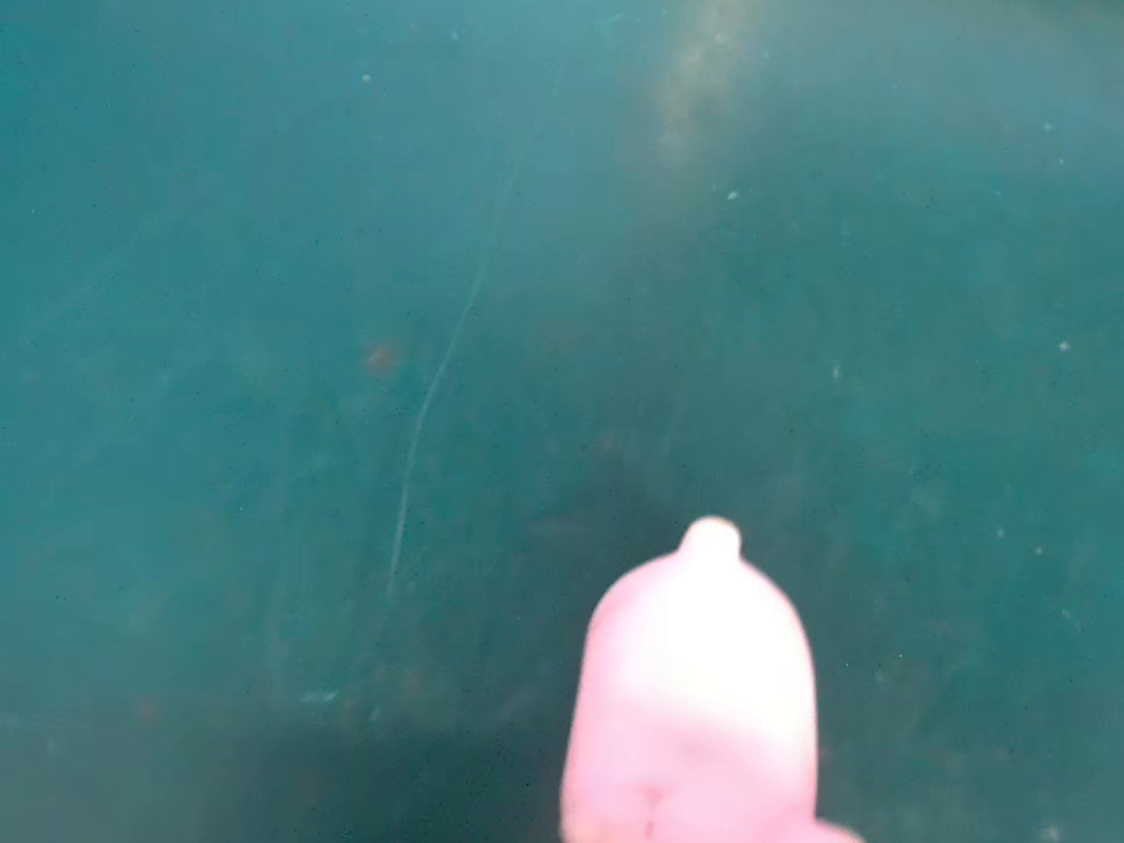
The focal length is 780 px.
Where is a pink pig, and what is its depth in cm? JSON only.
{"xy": [695, 838], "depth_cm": 8.5}
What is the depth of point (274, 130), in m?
0.13
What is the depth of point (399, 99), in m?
0.14
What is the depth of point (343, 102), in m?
0.13
